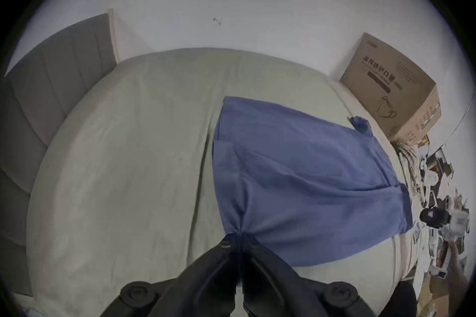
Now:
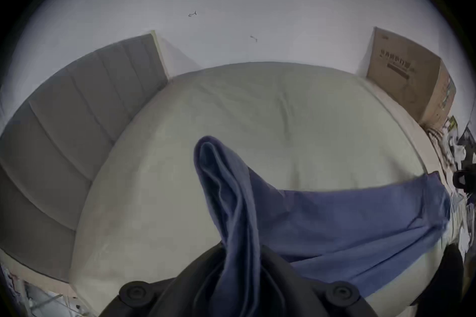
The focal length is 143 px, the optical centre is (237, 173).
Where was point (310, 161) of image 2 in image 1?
[210, 208]
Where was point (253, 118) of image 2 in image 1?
[162, 132]
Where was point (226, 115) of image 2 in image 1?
[136, 126]
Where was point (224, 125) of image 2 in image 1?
[127, 142]
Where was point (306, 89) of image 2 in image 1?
[254, 88]
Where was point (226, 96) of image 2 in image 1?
[150, 94]
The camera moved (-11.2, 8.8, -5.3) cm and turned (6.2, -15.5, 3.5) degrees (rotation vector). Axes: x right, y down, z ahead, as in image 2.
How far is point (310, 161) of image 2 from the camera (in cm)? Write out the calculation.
Same point in image 1: (210, 208)
Lens distortion: too large to triangulate
Estimated depth ≈ 23.3 cm
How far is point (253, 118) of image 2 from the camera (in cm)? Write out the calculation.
Same point in image 1: (162, 132)
Lens distortion: too large to triangulate
Estimated depth ≈ 32.1 cm
